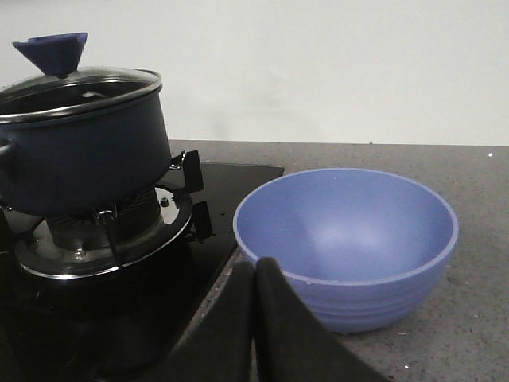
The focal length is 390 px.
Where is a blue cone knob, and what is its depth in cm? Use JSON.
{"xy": [52, 52], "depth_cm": 32.8}
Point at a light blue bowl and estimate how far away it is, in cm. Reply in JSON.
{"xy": [347, 239], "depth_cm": 34.1}
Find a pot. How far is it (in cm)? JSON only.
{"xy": [80, 151], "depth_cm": 30.8}
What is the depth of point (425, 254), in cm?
27.8
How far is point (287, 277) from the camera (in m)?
0.218
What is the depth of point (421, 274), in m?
0.216
